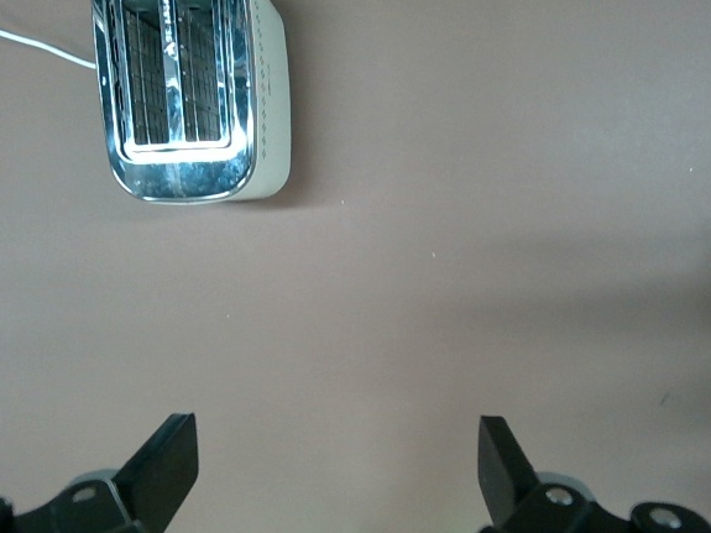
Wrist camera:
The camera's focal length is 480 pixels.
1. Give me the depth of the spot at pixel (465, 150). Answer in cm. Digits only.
61.9
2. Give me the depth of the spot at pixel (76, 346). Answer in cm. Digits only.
71.5
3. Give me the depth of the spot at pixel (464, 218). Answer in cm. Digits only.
63.3
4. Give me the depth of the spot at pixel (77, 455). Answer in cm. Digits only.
74.3
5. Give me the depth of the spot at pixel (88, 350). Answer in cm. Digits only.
71.4
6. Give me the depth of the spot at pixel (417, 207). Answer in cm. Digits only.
63.7
